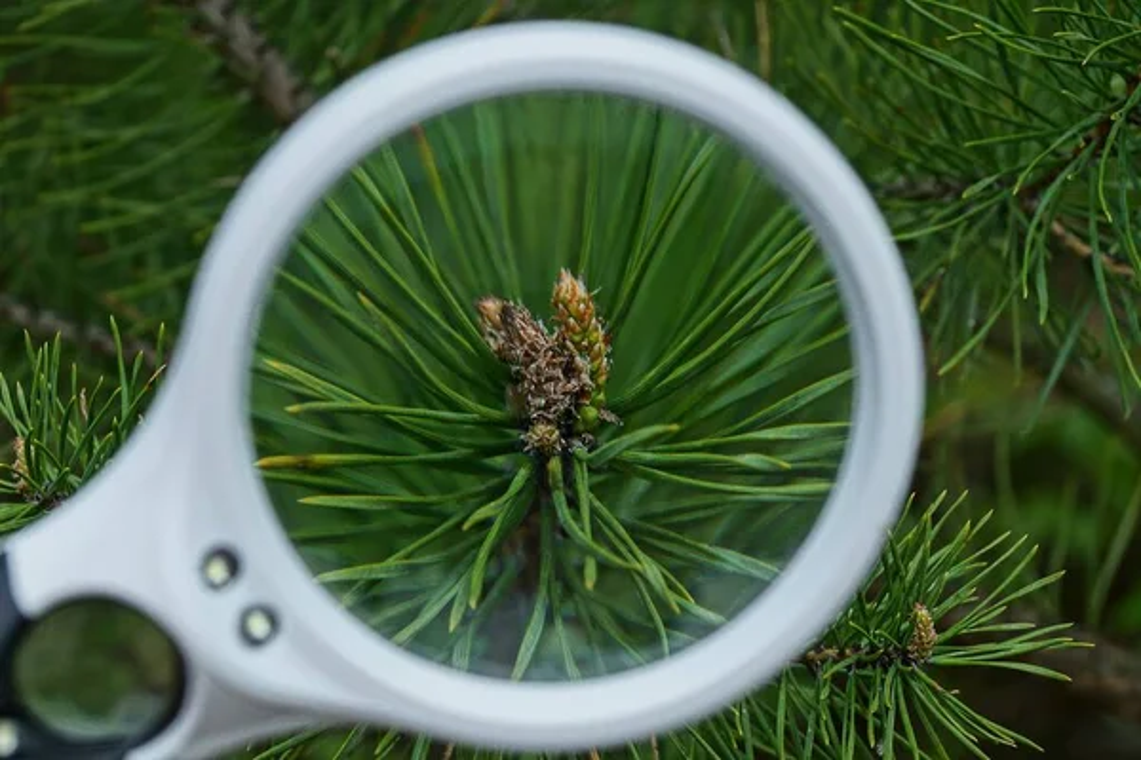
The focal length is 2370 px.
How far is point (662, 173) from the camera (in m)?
0.29
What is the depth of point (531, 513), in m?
0.30
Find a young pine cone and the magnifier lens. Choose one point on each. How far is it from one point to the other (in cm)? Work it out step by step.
Young pine cone: pixel (582, 325), depth ≈ 29.2 cm
Magnifier lens: pixel (554, 384), depth ≈ 29.4 cm
Difference across the image ≈ 0.8 cm
Depth difference = 29.4 − 29.2 = 0.2 cm
Distance = √(difference across the image² + depth difference²) = √(0.8² + 0.2²) = 0.8 cm
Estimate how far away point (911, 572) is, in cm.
31.0
